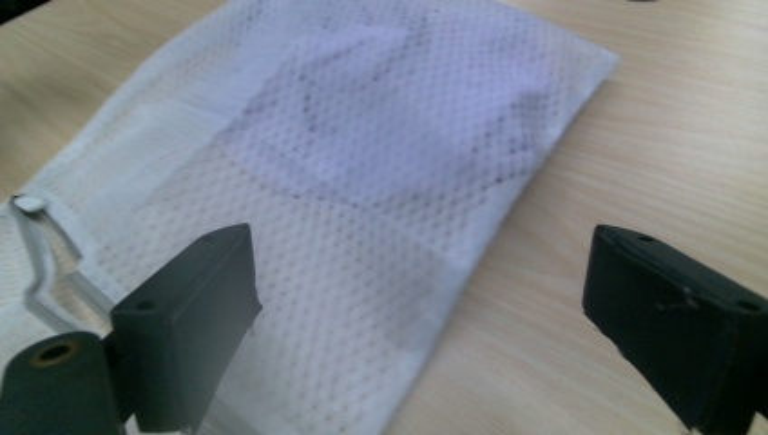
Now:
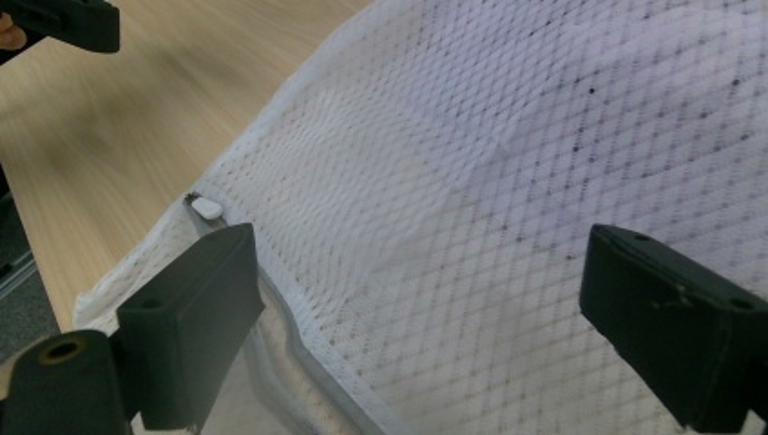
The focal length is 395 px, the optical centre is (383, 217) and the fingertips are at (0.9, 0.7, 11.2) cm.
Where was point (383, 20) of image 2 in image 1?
[190, 52]
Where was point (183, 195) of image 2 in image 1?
[9, 197]
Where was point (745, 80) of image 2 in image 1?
[383, 66]
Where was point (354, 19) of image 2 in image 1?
[165, 49]
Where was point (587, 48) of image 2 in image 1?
[298, 52]
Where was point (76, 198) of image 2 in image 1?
out of view
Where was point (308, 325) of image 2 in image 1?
[90, 260]
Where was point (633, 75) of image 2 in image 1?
[323, 67]
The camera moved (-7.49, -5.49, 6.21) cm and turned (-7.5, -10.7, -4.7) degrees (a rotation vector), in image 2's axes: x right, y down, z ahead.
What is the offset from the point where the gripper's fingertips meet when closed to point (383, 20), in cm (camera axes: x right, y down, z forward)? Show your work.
Same point in image 1: (190, 52)
Lens distortion: small
With the camera's turn undone = (190, 52) rotated by (7.5, 10.7, 4.7) degrees = (281, -11)
Parallax in x = 281 - 383 = -102 px
Pixels from centre = 281 - 383 = -102 px
Depth = (focal length × move right - pixels from centre × move ahead) / parallax = (395 × (-7.49) - (-102) × 6.21) / (-102) = (-2958.55 - (-633.42)) / (-102) = -2325.13 / (-102) = 22.8 cm
Right of the camera = (x - centre x) × depth / focal length = (383 - 383) × 22.8 / 395 = 0.0 cm
Down from the camera = (y - centre y) × depth / focal length = (20 - 217) × 22.8 / 395 = -11.4 cm
Offset = (right, down, depth) - fingertips = (0.0, -11.4, 22.8) - (0.9, 0.7, 11.2) = (-0.9, -12.1, 11.6) cm
Is that point where the fingertips would close? no
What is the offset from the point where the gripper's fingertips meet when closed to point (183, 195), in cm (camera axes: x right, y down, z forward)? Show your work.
Same point in image 1: (9, 197)
Lens distortion: small
With the camera's turn undone = (9, 197) rotated by (7.5, 10.7, 4.7) degrees = (128, 127)
Parallax in y = 127 - 195 = -68 px
Pixels from centre = 127 - 217 = -90 px
Depth = (focal length × move down - pixels from centre × move ahead) / parallax = (395 × (-5.49) - (-90) × 6.21) / (-68) = (-2168.55 - (-558.9)) / (-68) = -1609.65 / (-68) = 23.7 cm
Right of the camera = (x - centre x) × depth / focal length = (183 - 383) × 23.7 / 395 = -12.0 cm
Down from the camera = (y - centre y) × depth / focal length = (195 - 217) × 23.7 / 395 = -1.3 cm
Offset = (right, down, depth) - fingertips = (-12.0, -1.3, 23.7) - (0.9, 0.7, 11.2) = (-12.9, -2.0, 12.5) cm
Is that point where the fingertips would close? no
